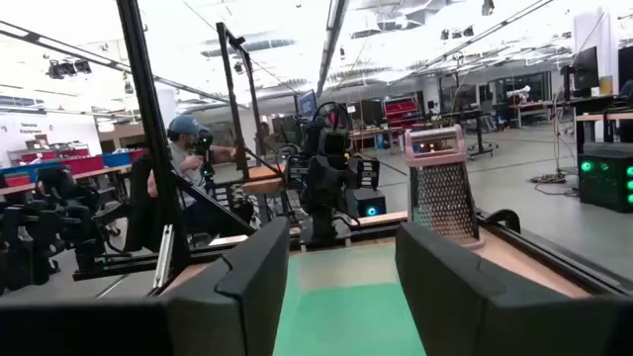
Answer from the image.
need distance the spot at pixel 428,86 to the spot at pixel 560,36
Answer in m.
2.17 meters
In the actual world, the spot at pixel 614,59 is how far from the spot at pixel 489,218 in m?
3.94 meters
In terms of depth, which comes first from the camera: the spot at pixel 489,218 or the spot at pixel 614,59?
The spot at pixel 489,218
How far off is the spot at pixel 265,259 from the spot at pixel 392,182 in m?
5.29 meters
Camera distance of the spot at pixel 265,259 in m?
0.07 meters
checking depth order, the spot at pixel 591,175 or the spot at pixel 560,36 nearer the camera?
The spot at pixel 591,175
